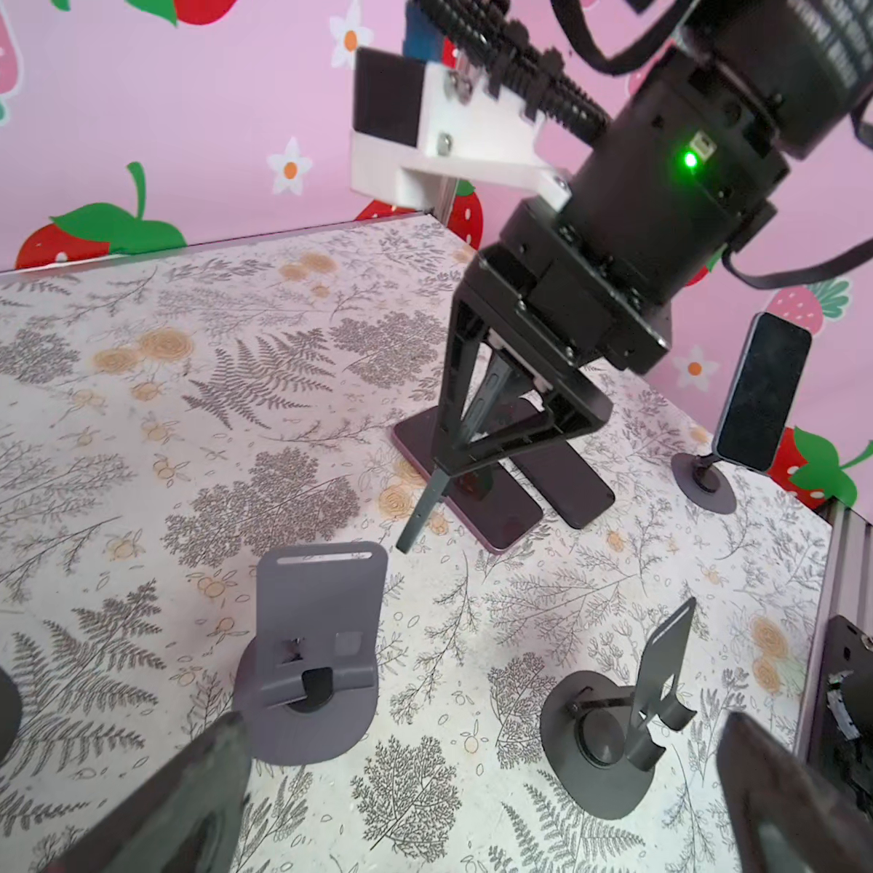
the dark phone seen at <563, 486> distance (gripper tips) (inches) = 14
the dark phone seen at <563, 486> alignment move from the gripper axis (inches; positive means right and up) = [3, -6]
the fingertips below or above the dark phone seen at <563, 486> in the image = below
